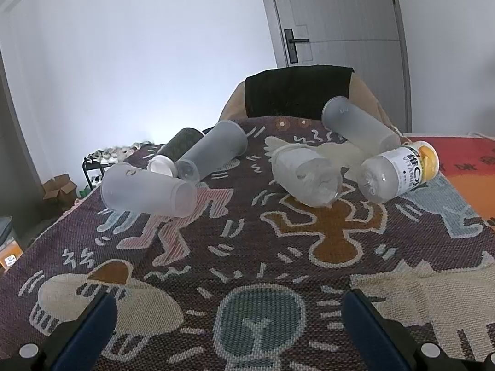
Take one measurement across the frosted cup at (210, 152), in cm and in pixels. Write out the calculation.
True size ≈ 6.9 cm
Opposite edges: (199, 140), (222, 165)
Size in pixels = √((222 − 199)² + (165 − 140)²) = 34 px
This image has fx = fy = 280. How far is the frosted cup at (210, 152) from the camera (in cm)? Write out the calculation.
Depth = focal length × true size / size in pixels = 280 × 6.9 / 34 = 56.8 cm
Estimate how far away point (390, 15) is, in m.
1.279
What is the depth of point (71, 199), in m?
2.475
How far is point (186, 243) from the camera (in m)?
0.362
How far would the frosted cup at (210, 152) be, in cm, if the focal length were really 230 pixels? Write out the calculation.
Depth = focal length × true size / size in pixels = 230 × 6.9 / 34 = 46.7 cm
